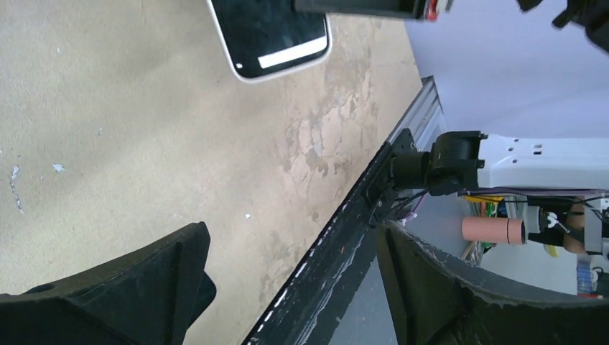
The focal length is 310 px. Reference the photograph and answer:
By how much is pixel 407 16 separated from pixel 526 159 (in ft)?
0.97

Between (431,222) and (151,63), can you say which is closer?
(151,63)

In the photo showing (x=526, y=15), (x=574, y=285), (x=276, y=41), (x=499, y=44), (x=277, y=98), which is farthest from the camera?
(x=574, y=285)

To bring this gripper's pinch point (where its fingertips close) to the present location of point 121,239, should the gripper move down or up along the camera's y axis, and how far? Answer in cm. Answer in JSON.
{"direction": "down", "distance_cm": 2.5}

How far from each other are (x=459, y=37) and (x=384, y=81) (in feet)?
0.69

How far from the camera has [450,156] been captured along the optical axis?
0.44 meters

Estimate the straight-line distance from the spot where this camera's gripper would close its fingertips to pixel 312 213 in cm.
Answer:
25.4

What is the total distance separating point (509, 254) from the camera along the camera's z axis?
2686 millimetres

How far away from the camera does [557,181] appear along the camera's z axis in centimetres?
37.9

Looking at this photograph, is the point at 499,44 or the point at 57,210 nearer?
the point at 57,210

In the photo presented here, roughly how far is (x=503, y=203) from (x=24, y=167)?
56.48 inches

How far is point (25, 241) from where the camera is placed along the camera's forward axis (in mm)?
196

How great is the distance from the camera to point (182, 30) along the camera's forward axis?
27.7 centimetres

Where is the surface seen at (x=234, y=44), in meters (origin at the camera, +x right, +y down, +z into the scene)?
(-0.048, -0.084, 0.199)

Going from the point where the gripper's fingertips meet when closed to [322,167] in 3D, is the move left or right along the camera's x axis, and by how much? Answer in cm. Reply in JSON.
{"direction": "right", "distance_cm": 2.6}

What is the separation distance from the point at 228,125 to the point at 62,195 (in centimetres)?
14.9

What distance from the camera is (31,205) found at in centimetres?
19.8

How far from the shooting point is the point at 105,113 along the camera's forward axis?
0.23m

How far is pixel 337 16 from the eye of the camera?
458mm

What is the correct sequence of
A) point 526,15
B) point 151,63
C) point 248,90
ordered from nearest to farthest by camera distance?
point 151,63
point 248,90
point 526,15

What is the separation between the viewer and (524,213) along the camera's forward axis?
1.27 metres

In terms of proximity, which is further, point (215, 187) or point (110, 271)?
point (215, 187)

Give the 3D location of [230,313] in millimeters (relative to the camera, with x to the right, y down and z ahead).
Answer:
(-78, 137, 306)

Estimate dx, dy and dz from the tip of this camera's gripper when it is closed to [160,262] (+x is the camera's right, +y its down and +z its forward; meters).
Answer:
(-0.040, 0.003, -0.050)

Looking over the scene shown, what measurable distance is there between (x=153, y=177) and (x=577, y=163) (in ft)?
1.51

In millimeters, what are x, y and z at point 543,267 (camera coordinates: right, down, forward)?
(1944, 758, 2532)

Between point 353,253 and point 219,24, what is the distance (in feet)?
1.17
